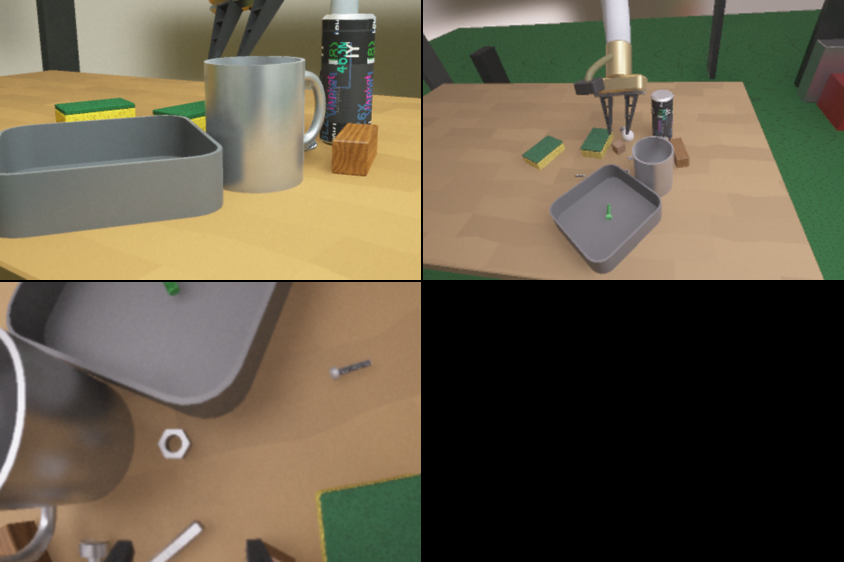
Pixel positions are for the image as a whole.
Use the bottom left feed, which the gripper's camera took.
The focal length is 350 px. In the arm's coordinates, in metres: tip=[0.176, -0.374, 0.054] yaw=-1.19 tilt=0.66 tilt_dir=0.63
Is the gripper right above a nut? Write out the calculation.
Nut: pixel (167, 439)
Spot straight below the gripper: (227, 518)
Error right in the image ≈ -0.033 m
Error up in the image ≈ 0.046 m
Image right, in the arm's axes = (cos(yaw), sin(yaw)) = (cos(-1.19), sin(-1.19)) = (0.372, -0.928)
Image up, in the arm's axes = (-sin(yaw), cos(yaw)) = (0.928, 0.372)
Move = error right · image right + error up · image up = -0.033 · (0.372, -0.928) + 0.046 · (0.928, 0.372) = (0.030, 0.048) m
Goal = tip + move = (0.176, -0.374) + (0.030, 0.048) = (0.206, -0.326) m
Length of the move = √(0.030² + 0.048²) = 0.057 m
Lined up (within 0.02 m)? 0.057 ≥ 0.02, so no
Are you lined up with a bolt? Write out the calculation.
Bolt: pixel (95, 553)
Spot straight below the gripper: (227, 518)
Error right in the image ≈ -0.075 m
Error up in the image ≈ -0.022 m
Image right, in the arm's axes = (cos(yaw), sin(yaw)) = (cos(-1.19), sin(-1.19)) = (0.372, -0.928)
Image up, in the arm's axes = (-sin(yaw), cos(yaw)) = (0.928, 0.372)
Move = error right · image right + error up · image up = -0.075 · (0.372, -0.928) + (-0.022) · (0.928, 0.372) = (-0.048, 0.061) m
Goal = tip + move = (0.176, -0.374) + (-0.048, 0.061) = (0.128, -0.313) m
Length of the move = √((-0.048)² + 0.061²) = 0.078 m
Lined up (within 0.02 m)? 0.078 ≥ 0.02, so no
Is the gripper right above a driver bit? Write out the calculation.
Driver bit: pixel (175, 547)
Spot straight below the gripper: (227, 518)
Error right in the image ≈ -0.029 m
Error up in the image ≈ -0.016 m
Image right, in the arm's axes = (cos(yaw), sin(yaw)) = (cos(-1.19), sin(-1.19)) = (0.372, -0.928)
Image up, in the arm's axes = (-sin(yaw), cos(yaw)) = (0.928, 0.372)
Move = error right · image right + error up · image up = -0.029 · (0.372, -0.928) + (-0.016) · (0.928, 0.372) = (-0.026, 0.021) m
Goal = tip + move = (0.176, -0.374) + (-0.026, 0.021) = (0.150, -0.353) m
Length of the move = √((-0.026)² + 0.021²) = 0.033 m
Lined up (within 0.02 m)? 0.033 ≥ 0.02, so no
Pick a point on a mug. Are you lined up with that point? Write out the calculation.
Mug: pixel (47, 448)
Spot straight below the gripper: (227, 518)
Error right in the image ≈ -0.058 m
Error up in the image ≈ 0.035 m
Image right, in the arm's axes = (cos(yaw), sin(yaw)) = (cos(-1.19), sin(-1.19)) = (0.372, -0.928)
Image up, in the arm's axes = (-sin(yaw), cos(yaw)) = (0.928, 0.372)
Move = error right · image right + error up · image up = -0.058 · (0.372, -0.928) + 0.035 · (0.928, 0.372) = (0.011, 0.067) m
Goal = tip + move = (0.176, -0.374) + (0.011, 0.067) = (0.187, -0.307) m
Length of the move = √(0.011² + 0.067²) = 0.068 m
Lined up (within 0.02 m)? 0.068 ≥ 0.02, so no
